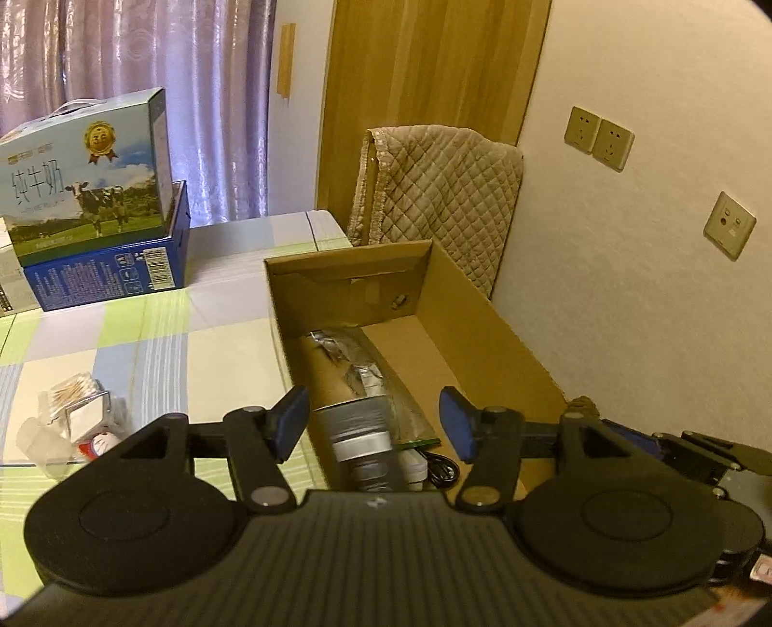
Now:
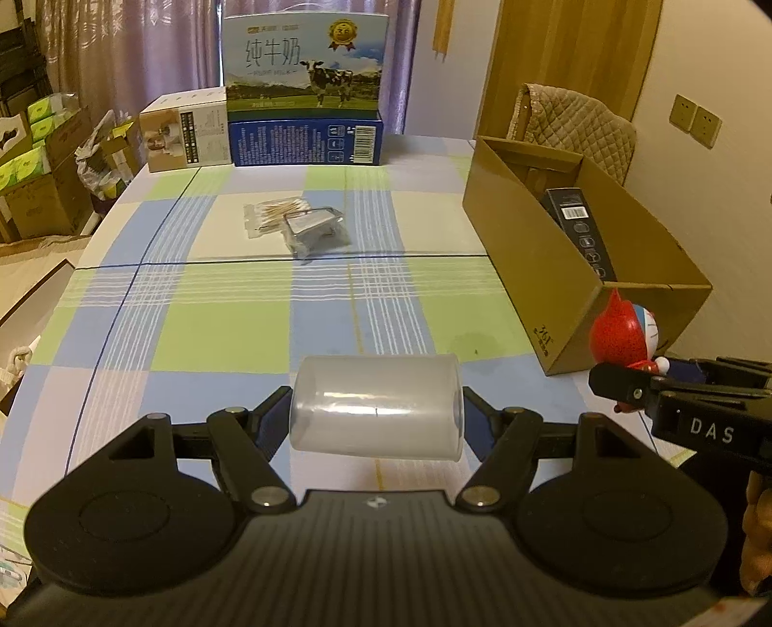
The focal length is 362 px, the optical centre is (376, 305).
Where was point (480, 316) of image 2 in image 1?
hidden
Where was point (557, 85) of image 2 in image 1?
[413, 120]
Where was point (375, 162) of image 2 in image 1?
[178, 284]
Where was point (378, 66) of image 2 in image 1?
[149, 171]
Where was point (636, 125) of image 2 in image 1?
[523, 149]
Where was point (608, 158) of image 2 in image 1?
[488, 198]
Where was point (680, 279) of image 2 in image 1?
hidden
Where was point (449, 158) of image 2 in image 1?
[273, 252]
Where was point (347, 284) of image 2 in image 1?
hidden
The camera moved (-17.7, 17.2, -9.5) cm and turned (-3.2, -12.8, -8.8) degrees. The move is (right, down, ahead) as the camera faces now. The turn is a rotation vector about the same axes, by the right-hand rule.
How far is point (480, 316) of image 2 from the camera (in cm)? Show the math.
In image 1: hidden, so can't triangulate
Depth by eye ≈ 40.5 cm
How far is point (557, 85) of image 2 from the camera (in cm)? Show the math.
In image 1: (413, 120)
Lens distortion: too large to triangulate
Depth by eye ≈ 70.8 cm
